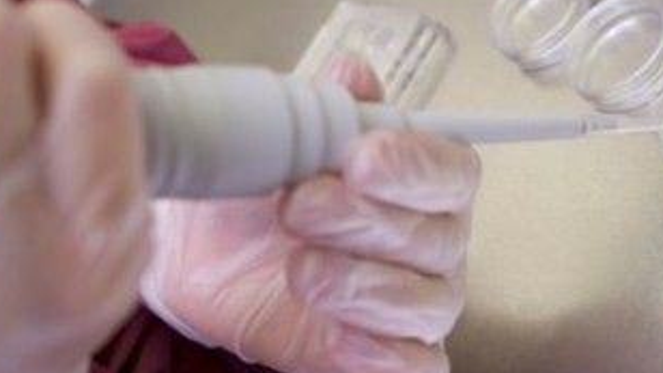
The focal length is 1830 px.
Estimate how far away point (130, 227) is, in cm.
41.3
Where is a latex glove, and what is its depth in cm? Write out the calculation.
Pixel: (332, 266)
Endpoints: (151, 305), (466, 231)
Size in pixels = √((466 − 151)² + (305 − 231)²) = 324 px
Actual size ≈ 10.1 cm
Depth = focal length × actual size / size in pixels = 1830 × 10.1 / 324 = 57.0 cm
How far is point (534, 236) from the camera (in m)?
0.622
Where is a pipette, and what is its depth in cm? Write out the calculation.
Pixel: (295, 128)
Endpoints: (145, 132), (657, 123)
Size in pixels = √((657 − 145)² + (132 − 123)²) = 512 px
Actual size ≈ 12.5 cm
Depth = focal length × actual size / size in pixels = 1830 × 12.5 / 512 = 44.7 cm
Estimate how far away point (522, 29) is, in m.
0.668
